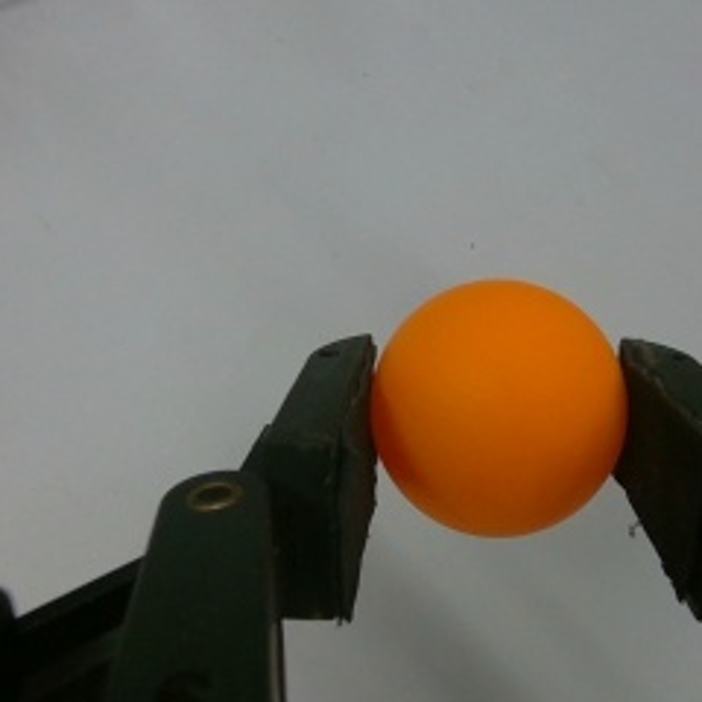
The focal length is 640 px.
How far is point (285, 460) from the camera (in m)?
0.07
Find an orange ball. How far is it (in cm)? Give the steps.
Location: (498, 387)
Opposite edges: (372, 408), (624, 408)
Apparent size = 624 - 372 = 252 px
Actual size ≈ 3.6 cm
Depth = focal length * actual size / apparent size = 640 * 3.6 / 252 = 9.1 cm
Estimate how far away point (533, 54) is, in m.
0.27
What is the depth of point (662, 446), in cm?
8.3
